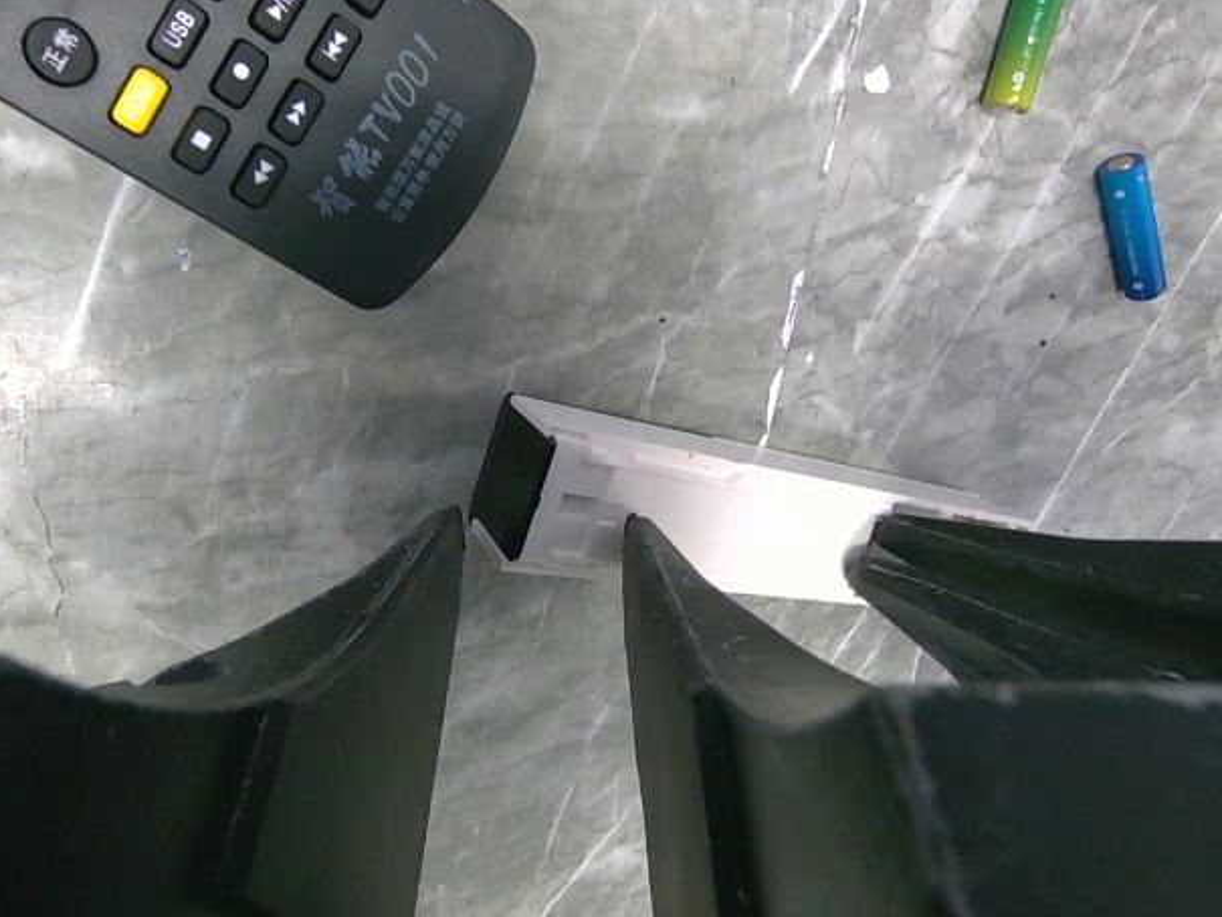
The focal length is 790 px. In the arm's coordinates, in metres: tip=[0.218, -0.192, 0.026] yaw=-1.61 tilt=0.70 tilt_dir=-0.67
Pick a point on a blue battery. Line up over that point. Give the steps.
Blue battery: at (1126, 174)
Spot straight below the gripper: (541, 531)
Gap right in the picture ~ 0.166 m
Gap up in the picture ~ 0.065 m
Picture right, in the arm's axes = (cos(yaw), sin(yaw)) = (cos(-1.61), sin(-1.61)) = (-0.039, -0.999)
Picture up, in the arm's axes = (-sin(yaw), cos(yaw)) = (0.999, -0.039)
Move = gap right * picture right + gap up * picture up = 0.166 * (-0.039, -0.999) + 0.065 * (0.999, -0.039) = (0.058, -0.168) m
Target = tip + move = (0.218, -0.192) + (0.058, -0.168) = (0.276, -0.360) m
Distance to move = sqrt(0.058**2 + (-0.168)**2) = 0.178 m
Lined up before the move (within 0.02 m)? 0.178 >= 0.02, so no
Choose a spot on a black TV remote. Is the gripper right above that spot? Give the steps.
Black TV remote: at (322, 99)
Spot straight below the gripper: (541, 531)
Gap right in the picture ~ -0.034 m
Gap up in the picture ~ 0.073 m
Picture right, in the arm's axes = (cos(yaw), sin(yaw)) = (cos(-1.61), sin(-1.61)) = (-0.039, -0.999)
Picture up, in the arm's axes = (-sin(yaw), cos(yaw)) = (0.999, -0.039)
Move = gap right * picture right + gap up * picture up = -0.034 * (-0.039, -0.999) + 0.073 * (0.999, -0.039) = (0.074, 0.031) m
Target = tip + move = (0.218, -0.192) + (0.074, 0.031) = (0.292, -0.161) m
Distance to move = sqrt(0.074**2 + 0.031**2) = 0.080 m
Lined up (within 0.02 m)? 0.080 >= 0.02, so no
